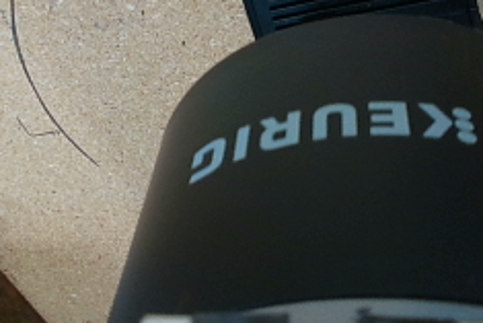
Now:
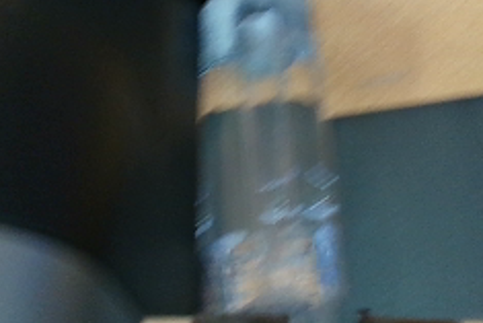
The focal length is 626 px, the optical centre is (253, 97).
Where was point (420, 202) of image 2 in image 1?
out of view
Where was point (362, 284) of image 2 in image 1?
out of view
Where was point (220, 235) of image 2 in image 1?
out of view
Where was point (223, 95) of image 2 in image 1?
out of view
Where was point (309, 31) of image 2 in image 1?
out of view
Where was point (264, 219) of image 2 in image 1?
out of view
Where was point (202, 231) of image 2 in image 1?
out of view
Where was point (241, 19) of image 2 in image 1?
out of view
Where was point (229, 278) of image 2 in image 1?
out of view
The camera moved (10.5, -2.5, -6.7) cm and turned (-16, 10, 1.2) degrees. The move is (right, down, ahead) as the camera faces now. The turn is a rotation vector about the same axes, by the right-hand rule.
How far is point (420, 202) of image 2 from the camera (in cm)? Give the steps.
Same point in image 1: out of view, so can't triangulate
Depth by eye: about 55.2 cm
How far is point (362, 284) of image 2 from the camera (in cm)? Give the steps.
Same point in image 1: out of view, so can't triangulate
Depth by eye: about 51.8 cm
